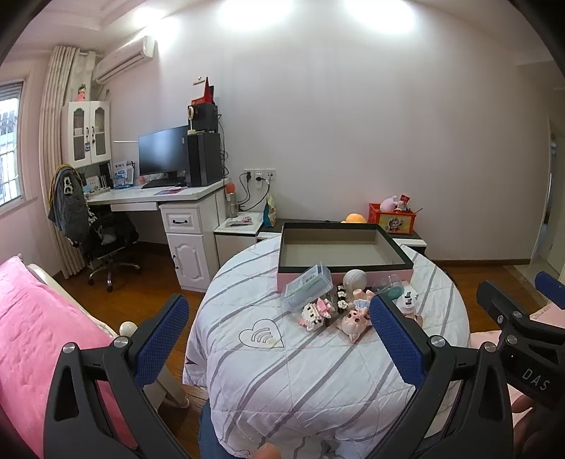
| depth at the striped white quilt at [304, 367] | 0.25m |
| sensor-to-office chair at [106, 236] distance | 1.36m |
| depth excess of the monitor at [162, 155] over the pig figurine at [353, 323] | 1.22m |
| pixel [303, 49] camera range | 1.20m |
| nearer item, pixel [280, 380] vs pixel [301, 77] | pixel [280, 380] |
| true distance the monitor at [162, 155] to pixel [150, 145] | 0.17m |
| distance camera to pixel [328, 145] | 1.47m |
